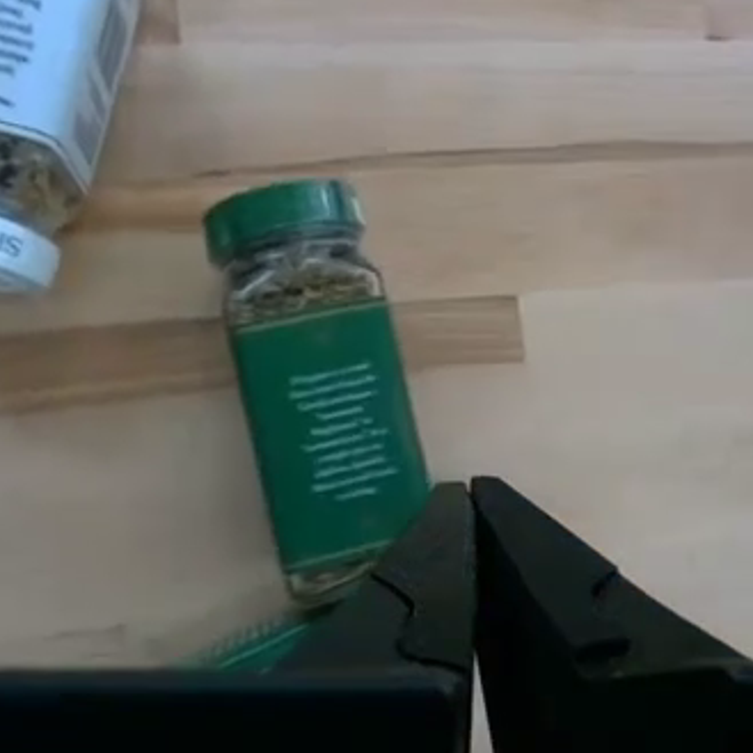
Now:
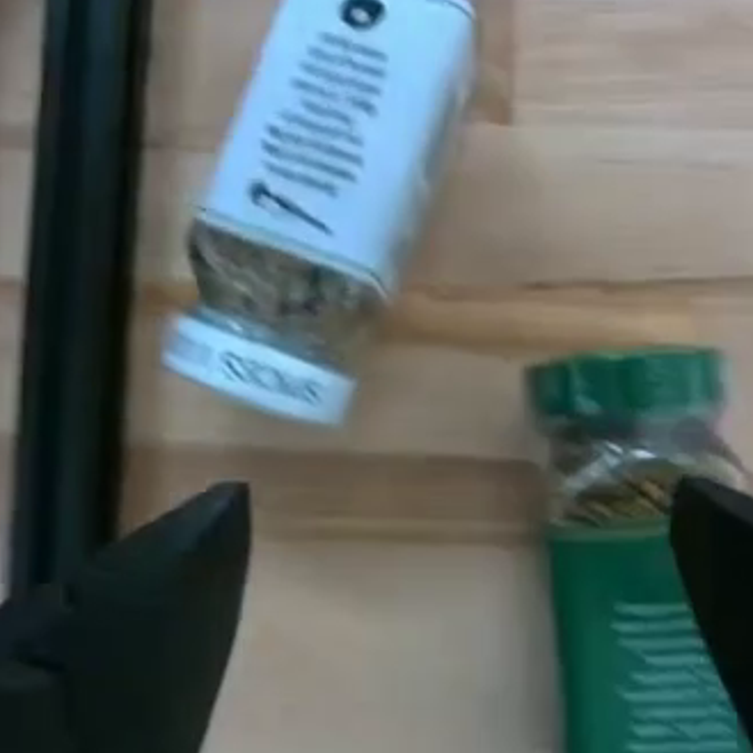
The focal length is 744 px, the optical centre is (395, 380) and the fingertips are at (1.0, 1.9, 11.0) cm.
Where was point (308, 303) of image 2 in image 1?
[1, 176]
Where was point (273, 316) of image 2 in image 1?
out of view
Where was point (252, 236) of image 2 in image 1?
out of view
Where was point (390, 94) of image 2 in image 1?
out of view
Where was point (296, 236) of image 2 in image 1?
out of view
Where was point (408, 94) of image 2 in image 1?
out of view
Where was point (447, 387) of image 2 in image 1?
[148, 264]
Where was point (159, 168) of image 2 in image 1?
out of view
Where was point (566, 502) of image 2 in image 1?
[244, 314]
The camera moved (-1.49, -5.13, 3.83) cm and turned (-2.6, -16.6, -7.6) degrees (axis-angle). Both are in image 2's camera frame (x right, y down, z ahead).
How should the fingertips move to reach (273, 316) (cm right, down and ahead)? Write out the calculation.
Match in image 1: out of view, so can't triangulate
Estimated depth ≈ 15.2 cm
Right of the camera = (x - centre x) · depth / focal length = (273 - 395) · 15.2 / 744 = -2.5 cm
Down from the camera = (y - centre y) · depth / focal length = (316 - 380) · 15.2 / 744 = -1.3 cm
Offset = (right, down, depth) - fingertips = (-2.5, -1.3, 15.2) - (1.0, 1.9, 11.0) = (-3.5, -3.2, 4.2) cm
If I closed now, would that point be between the fingertips? no
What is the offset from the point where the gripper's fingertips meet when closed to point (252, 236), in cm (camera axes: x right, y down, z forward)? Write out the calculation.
Match in image 1: out of view, so can't triangulate
Estimated depth ≈ 15.0 cm
Right of the camera = (x - centre x) · depth / focal length = (252 - 395) · 15.0 / 744 = -2.9 cm
Down from the camera = (y - centre y) · depth / focal length = (236 - 380) · 15.0 / 744 = -2.9 cm
Offset = (right, down, depth) - fingertips = (-2.9, -2.9, 15.0) - (1.0, 1.9, 11.0) = (-3.9, -4.8, 4.0) cm
If I closed now, would that point be between the fingertips? no
